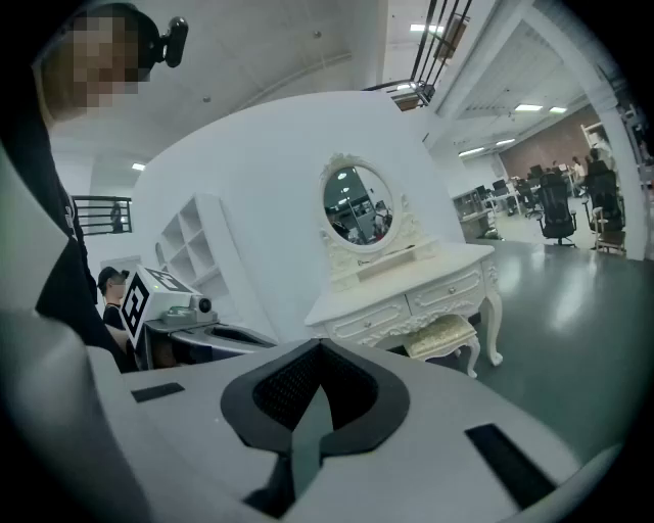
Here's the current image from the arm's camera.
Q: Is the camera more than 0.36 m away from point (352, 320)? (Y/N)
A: Y.
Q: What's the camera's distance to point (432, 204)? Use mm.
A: The depth is 878 mm.
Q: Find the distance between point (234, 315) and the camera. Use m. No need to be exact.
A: Estimated at 1.33 m.
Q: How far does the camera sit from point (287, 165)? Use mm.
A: Maybe 1021 mm.
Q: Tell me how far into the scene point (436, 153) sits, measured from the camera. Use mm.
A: Point (436, 153) sits about 2807 mm away.
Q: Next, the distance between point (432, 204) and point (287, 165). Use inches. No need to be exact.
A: Best guess: 42 in.
